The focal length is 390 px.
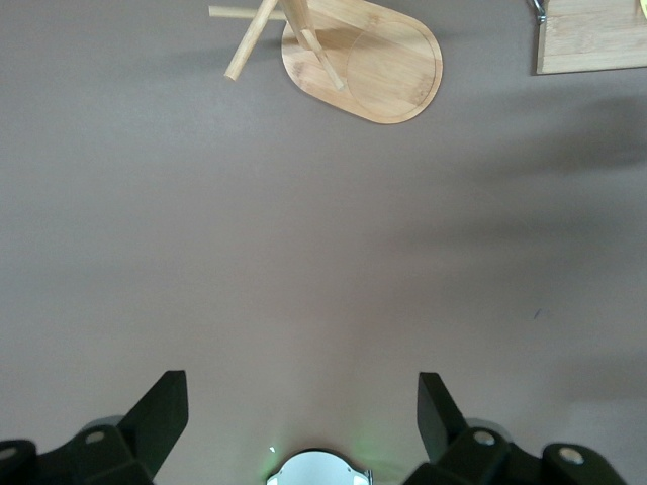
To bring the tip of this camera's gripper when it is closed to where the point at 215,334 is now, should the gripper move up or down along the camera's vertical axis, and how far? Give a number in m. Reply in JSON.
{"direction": "down", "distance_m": 0.086}

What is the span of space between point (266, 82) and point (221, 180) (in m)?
0.153

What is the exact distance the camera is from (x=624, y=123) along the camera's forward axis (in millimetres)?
542

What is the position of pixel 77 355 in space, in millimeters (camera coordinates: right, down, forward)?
(-435, 189, 677)

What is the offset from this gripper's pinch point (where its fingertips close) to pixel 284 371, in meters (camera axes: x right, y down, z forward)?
(-0.062, 0.152, 0.510)

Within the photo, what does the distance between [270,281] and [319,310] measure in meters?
0.093

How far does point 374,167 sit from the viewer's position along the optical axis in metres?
0.569

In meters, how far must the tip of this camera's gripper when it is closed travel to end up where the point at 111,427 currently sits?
0.076

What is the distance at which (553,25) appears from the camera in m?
0.495

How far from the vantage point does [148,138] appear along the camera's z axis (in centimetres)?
56.7

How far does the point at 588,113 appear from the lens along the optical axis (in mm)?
539

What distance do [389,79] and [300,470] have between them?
0.666 m

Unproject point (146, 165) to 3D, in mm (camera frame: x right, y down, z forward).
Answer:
(-268, -121, 579)

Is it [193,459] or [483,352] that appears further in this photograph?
[193,459]

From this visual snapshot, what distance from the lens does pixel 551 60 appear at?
1.660 feet

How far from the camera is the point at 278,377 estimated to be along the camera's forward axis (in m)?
0.678

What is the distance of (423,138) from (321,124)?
0.145 m

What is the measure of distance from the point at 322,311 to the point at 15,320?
1.718 feet

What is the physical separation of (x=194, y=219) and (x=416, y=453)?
0.570 meters

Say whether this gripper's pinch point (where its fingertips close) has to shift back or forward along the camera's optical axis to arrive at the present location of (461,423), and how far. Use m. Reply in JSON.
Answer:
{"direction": "back", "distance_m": 0.048}

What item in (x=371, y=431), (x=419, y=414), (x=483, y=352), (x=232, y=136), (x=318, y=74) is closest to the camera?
(x=419, y=414)

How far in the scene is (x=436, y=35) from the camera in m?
0.517

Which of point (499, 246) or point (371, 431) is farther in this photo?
point (371, 431)

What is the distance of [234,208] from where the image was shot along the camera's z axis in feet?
1.946

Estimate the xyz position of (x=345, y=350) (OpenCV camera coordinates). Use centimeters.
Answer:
(3.1, 17.3, 65.7)

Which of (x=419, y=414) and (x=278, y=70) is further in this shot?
(x=278, y=70)

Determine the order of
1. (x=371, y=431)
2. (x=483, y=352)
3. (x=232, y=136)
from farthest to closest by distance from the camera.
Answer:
(x=371, y=431), (x=483, y=352), (x=232, y=136)
